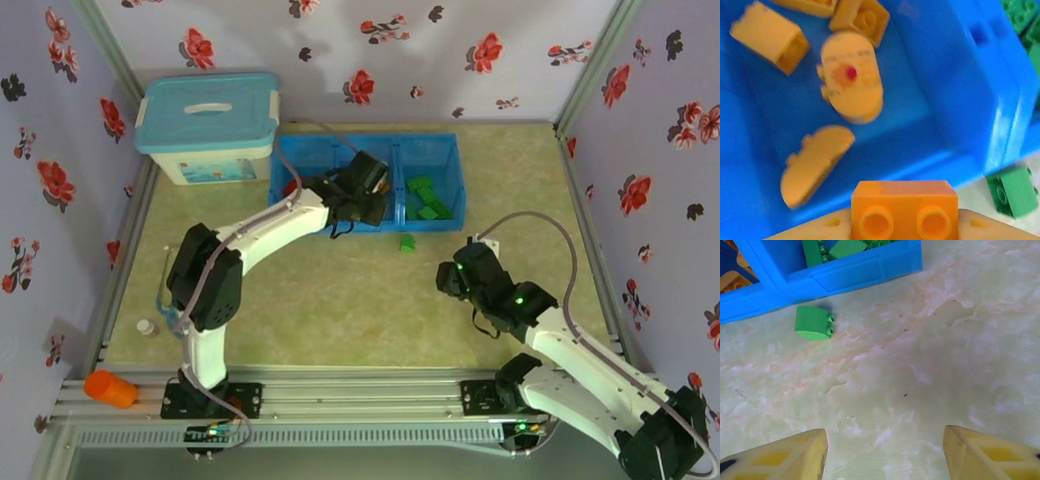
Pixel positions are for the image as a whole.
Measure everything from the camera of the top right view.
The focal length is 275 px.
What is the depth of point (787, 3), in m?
0.224
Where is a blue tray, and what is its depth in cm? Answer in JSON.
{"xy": [992, 114], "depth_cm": 12.9}
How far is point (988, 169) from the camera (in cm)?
16.7
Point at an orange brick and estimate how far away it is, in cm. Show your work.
Position in the image: (904, 201)
Endpoints: (851, 235), (958, 235)
Size in pixels = 958 − 851 = 107 px
Physical size ≈ 2.9 cm
Distance from the camera = focal length × physical size ÷ size in pixels = 275 × 2.9 ÷ 107 = 7.5 cm
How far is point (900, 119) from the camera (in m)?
0.224
